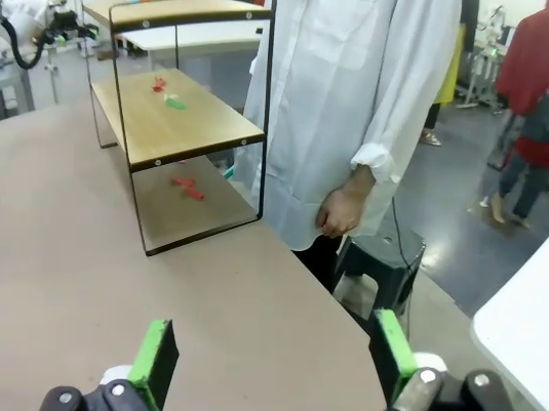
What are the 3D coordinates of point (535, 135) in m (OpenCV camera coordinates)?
(1.557, -0.425, 1.802)

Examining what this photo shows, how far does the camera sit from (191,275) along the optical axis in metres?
0.522

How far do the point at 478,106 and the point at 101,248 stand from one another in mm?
4812

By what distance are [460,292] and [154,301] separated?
1.618 meters

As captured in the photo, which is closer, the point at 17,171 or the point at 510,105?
the point at 17,171

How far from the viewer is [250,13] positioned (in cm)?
45.5

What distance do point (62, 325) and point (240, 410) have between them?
0.861 feet

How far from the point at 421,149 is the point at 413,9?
99.48 inches

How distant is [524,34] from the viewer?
1.583 metres

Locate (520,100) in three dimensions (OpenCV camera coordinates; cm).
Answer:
(142.4, -61.0, 175.1)

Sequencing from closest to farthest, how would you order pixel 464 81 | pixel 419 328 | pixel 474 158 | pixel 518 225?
pixel 419 328
pixel 518 225
pixel 474 158
pixel 464 81

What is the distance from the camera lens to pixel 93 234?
1.872 ft

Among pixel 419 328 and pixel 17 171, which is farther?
pixel 419 328

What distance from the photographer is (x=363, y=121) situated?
2.339 feet

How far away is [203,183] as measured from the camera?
2.343 ft

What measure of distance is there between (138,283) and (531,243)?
2.391m

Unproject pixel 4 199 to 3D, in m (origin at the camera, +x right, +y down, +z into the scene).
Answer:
(-0.556, -0.017, 0.623)

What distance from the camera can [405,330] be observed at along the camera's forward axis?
1.450m

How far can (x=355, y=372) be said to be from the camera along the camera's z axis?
41.2cm

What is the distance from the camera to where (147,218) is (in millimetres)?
613

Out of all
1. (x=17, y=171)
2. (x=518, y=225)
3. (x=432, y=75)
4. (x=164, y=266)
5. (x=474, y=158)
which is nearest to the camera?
(x=164, y=266)

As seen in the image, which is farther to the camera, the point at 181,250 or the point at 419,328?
the point at 419,328

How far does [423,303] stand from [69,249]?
4.929ft
